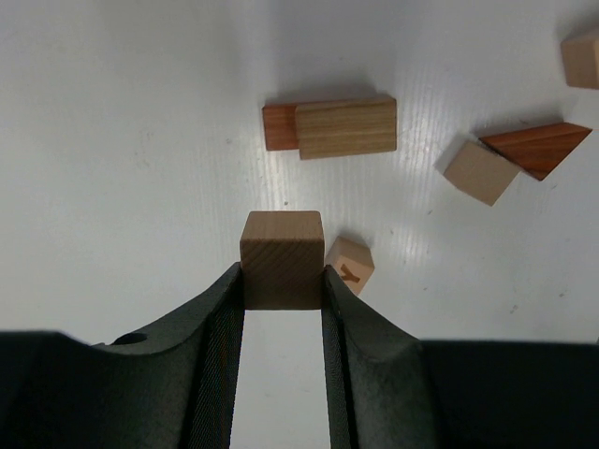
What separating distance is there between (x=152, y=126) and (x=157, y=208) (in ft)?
0.211

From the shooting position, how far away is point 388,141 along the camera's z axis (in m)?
0.220

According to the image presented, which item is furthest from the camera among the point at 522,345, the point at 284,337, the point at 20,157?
the point at 284,337

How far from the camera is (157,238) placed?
304 mm

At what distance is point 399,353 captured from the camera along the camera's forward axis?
0.131 feet

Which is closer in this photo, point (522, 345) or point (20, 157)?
point (522, 345)

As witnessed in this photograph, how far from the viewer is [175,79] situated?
250 millimetres

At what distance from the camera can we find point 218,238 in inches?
11.91

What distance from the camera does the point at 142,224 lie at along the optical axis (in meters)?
0.299

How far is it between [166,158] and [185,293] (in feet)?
0.404

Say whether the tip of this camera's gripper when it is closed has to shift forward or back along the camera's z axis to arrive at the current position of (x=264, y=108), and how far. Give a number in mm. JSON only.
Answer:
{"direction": "forward", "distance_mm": 95}

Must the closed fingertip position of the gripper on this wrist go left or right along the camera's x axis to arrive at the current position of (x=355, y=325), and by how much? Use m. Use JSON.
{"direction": "right", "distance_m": 0.019}

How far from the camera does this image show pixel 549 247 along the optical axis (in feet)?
0.970

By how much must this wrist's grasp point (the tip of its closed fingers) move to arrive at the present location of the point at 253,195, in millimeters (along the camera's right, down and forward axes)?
(-29, -42, 135)

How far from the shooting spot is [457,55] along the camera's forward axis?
237mm

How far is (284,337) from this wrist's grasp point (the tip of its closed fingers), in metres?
0.215

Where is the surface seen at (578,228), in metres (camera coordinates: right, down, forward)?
(0.223, 0.001, 0.288)

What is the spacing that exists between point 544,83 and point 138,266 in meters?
0.338

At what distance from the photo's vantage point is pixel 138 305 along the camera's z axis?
33.5 centimetres

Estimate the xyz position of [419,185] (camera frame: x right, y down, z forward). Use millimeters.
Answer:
(92, -31, 277)

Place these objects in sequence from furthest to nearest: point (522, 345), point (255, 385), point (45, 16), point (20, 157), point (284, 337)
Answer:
point (255, 385), point (284, 337), point (20, 157), point (45, 16), point (522, 345)

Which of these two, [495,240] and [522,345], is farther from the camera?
[495,240]

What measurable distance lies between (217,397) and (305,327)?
25.1 cm

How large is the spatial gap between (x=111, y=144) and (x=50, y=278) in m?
0.147

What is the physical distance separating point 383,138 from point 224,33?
0.408 feet

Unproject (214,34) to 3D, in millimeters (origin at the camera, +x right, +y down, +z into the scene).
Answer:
(-54, -126, 237)

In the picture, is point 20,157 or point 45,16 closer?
point 45,16
